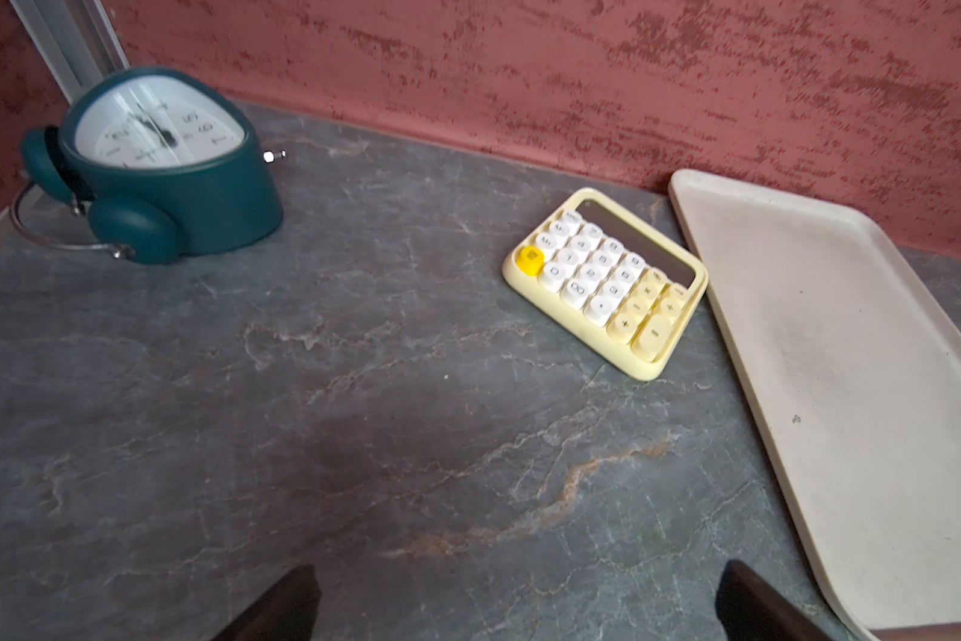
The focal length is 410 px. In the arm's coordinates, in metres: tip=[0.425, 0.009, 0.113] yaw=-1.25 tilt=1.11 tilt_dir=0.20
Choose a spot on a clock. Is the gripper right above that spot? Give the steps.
Clock: pixel (150, 156)
Spot straight below the gripper: (456, 628)
Gap right in the image ≈ -0.173 m
Gap up in the image ≈ 0.180 m
Image right, in the arm's axes = (cos(yaw), sin(yaw)) = (cos(-1.25), sin(-1.25)) = (0.315, -0.949)
Image up, in the arm's axes = (-sin(yaw), cos(yaw)) = (0.949, 0.315)
Move = gap right * image right + gap up * image up = -0.173 * (0.315, -0.949) + 0.180 * (0.949, 0.315) = (0.116, 0.221) m
Goal = tip + move = (0.425, 0.009) + (0.116, 0.221) = (0.541, 0.230) m
Length of the move = sqrt(0.116^2 + 0.221^2) = 0.250 m
Lined up (within 0.02 m)? 0.250 >= 0.02, so no
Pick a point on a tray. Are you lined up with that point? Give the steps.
Tray: pixel (949, 526)
Spot straight below the gripper: (456, 628)
Gap right in the image ≈ 0.325 m
Gap up in the image ≈ 0.056 m
Image right, in the arm's axes = (cos(yaw), sin(yaw)) = (cos(-1.25), sin(-1.25)) = (0.315, -0.949)
Image up, in the arm's axes = (-sin(yaw), cos(yaw)) = (0.949, 0.315)
Move = gap right * image right + gap up * image up = 0.325 * (0.315, -0.949) + 0.056 * (0.949, 0.315) = (0.156, -0.291) m
Goal = tip + move = (0.425, 0.009) + (0.156, -0.291) = (0.581, -0.282) m
Length of the move = sqrt(0.156^2 + (-0.291)^2) = 0.330 m
Lined up (within 0.02 m)? 0.330 >= 0.02, so no
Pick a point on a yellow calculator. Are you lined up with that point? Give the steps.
Yellow calculator: pixel (616, 282)
Spot straight below the gripper: (456, 628)
Gap right in the image ≈ 0.093 m
Gap up in the image ≈ 0.190 m
Image right, in the arm's axes = (cos(yaw), sin(yaw)) = (cos(-1.25), sin(-1.25)) = (0.315, -0.949)
Image up, in the arm's axes = (-sin(yaw), cos(yaw)) = (0.949, 0.315)
Move = gap right * image right + gap up * image up = 0.093 * (0.315, -0.949) + 0.190 * (0.949, 0.315) = (0.210, -0.028) m
Goal = tip + move = (0.425, 0.009) + (0.210, -0.028) = (0.635, -0.019) m
Length of the move = sqrt(0.210^2 + (-0.028)^2) = 0.212 m
Lined up (within 0.02 m)? 0.212 >= 0.02, so no
